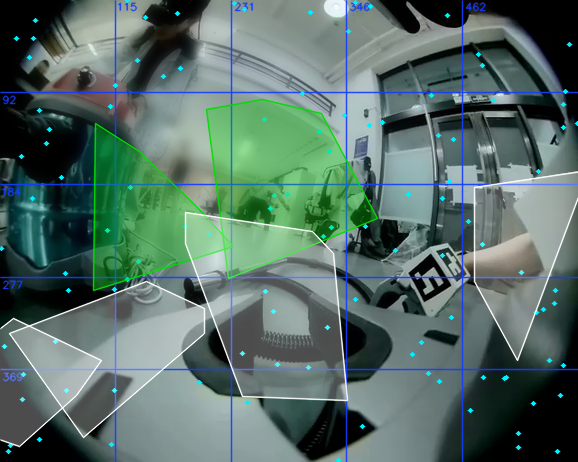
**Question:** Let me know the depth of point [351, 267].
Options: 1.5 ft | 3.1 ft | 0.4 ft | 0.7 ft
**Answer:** 3.1 ft

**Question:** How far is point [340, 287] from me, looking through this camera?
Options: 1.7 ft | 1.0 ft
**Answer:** 1.7 ft

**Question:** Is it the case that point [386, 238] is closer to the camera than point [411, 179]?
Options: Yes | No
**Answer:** No

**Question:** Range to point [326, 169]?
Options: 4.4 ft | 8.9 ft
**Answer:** 8.9 ft

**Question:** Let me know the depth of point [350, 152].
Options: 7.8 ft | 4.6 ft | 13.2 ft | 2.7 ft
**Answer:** 7.8 ft

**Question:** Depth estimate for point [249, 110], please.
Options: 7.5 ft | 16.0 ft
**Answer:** 7.5 ft

